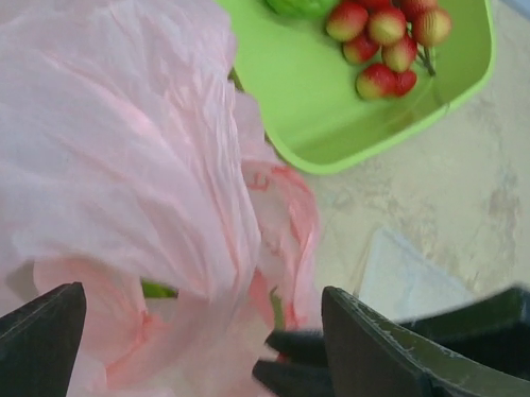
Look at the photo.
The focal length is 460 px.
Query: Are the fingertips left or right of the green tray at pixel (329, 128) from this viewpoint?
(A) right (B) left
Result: (B) left
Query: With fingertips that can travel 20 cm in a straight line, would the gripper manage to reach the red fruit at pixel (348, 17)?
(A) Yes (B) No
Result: (B) No
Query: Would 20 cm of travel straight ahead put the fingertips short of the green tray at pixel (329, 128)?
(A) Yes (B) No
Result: (A) Yes
